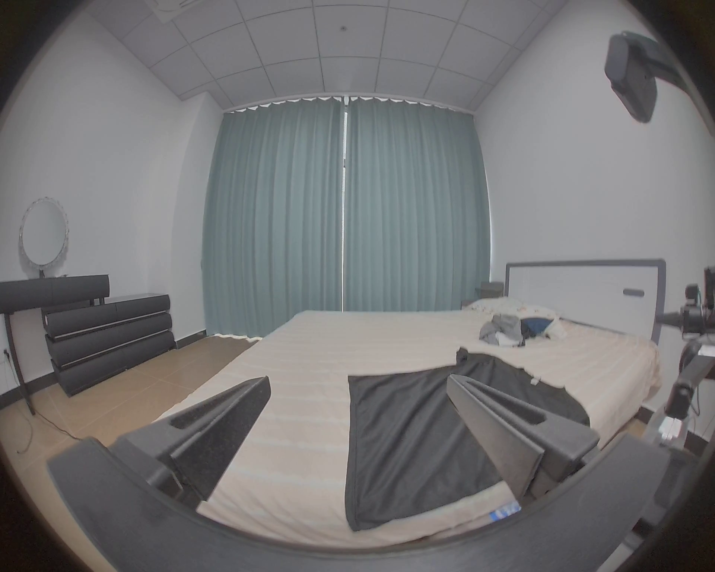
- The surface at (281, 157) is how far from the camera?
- 1.81 m
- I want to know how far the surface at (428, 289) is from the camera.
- 1.97 m
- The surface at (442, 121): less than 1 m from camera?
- No
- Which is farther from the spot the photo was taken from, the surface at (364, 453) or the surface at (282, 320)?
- The surface at (282, 320)
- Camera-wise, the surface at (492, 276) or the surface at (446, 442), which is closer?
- The surface at (446, 442)
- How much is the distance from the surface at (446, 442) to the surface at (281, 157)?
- 2.51 m
